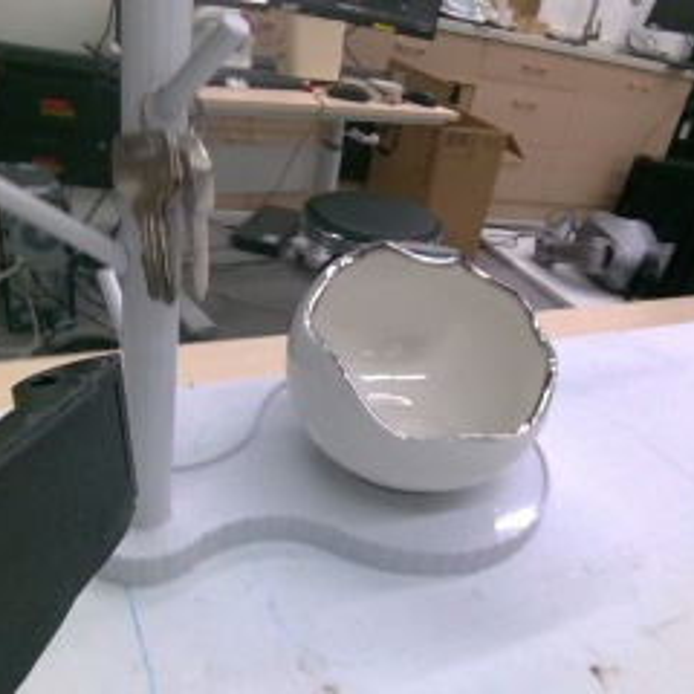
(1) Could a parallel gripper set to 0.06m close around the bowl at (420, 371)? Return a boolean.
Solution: false
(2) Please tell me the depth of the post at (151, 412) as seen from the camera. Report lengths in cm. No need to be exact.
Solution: 25cm
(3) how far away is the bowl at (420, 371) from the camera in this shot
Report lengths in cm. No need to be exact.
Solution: 37cm
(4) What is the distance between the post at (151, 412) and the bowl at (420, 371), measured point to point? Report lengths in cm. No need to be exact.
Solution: 17cm
